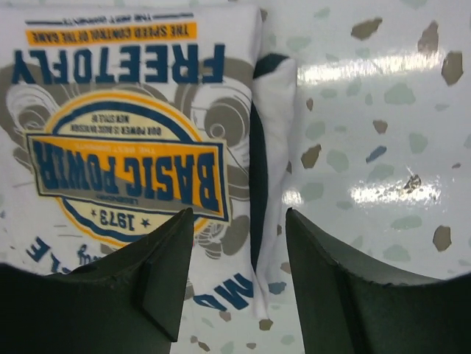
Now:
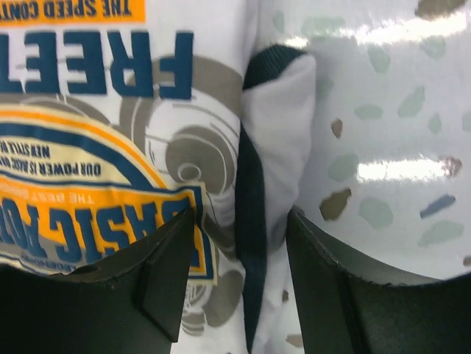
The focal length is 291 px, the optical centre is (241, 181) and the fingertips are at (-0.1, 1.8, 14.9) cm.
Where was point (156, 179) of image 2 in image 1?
[195, 136]
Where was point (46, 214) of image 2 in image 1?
[122, 161]
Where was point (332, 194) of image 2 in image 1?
[308, 149]
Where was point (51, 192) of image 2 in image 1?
[126, 146]
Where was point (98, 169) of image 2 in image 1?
[159, 131]
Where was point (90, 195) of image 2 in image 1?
[153, 148]
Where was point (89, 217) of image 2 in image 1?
[150, 163]
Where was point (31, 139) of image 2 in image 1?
[117, 111]
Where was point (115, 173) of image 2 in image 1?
[169, 133]
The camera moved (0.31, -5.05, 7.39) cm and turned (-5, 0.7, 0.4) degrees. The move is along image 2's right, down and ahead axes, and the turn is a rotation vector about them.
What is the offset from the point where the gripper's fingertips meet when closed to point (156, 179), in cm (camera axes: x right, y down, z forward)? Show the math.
In image 1: (195, 136)
Lens distortion: small
Corrected for the turn = (195, 136) rotated by (5, -0.7, -0.4) degrees = (190, 110)
Disparity in y = 110 − 179 = -69 px
Pixels from centre = 110 − 181 = -71 px
Depth = (focal length × move down − pixels from centre × move ahead) ÷ disparity = (291 × (-5.05) − (-71) × 7.39) ÷ (-69) = (-1469.55 − (-524.69)) ÷ (-69) = -944.86 ÷ (-69) = 13.7 cm
Right of the camera = (x − centre x) × depth ÷ focal length = (156 − 241) × 13.7 ÷ 291 = -4.0 cm
Down from the camera = (y − centre y) × depth ÷ focal length = (179 − 181) × 13.7 ÷ 291 = -0.1 cm
Offset = (right, down, depth) − fingertips = (-4.0, -0.1, 13.7) − (-0.1, 1.8, 14.9) = (-3.9, -1.9, -1.2) cm
Between the fingers? no
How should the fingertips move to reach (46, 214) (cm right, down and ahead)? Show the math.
In image 1: (122, 161)
Lens distortion: small
Corrected for the turn = (122, 161) rotated by (5, -0.7, -0.4) degrees = (116, 136)
Disparity in y = 136 − 214 = -78 px
Pixels from centre = 136 − 181 = -45 px
Depth = (focal length × move down − pixels from centre × move ahead) ÷ disparity = (291 × (-5.05) − (-45) × 7.39) ÷ (-78) = (-1469.55 − (-332.55)) ÷ (-78) = -1137 ÷ (-78) = 14.6 cm
Right of the camera = (x − centre x) × depth ÷ focal length = (46 − 241) × 14.6 ÷ 291 = -9.8 cm
Down from the camera = (y − centre y) × depth ÷ focal length = (214 − 181) × 14.6 ÷ 291 = 1.7 cm
Offset = (right, down, depth) − fingertips = (-9.8, 1.7, 14.6) − (-0.1, 1.8, 14.9) = (-9.7, -0.1, -0.3) cm
Between the fingers? no
